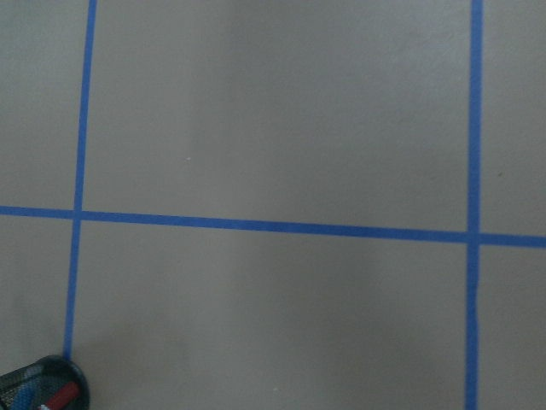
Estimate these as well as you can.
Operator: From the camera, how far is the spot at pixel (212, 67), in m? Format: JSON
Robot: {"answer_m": 0.394}
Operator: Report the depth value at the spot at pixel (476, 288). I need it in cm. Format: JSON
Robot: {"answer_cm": 32.9}
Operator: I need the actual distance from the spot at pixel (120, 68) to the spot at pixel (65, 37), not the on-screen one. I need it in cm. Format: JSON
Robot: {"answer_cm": 8.2}
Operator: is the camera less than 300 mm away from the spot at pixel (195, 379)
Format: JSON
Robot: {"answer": false}
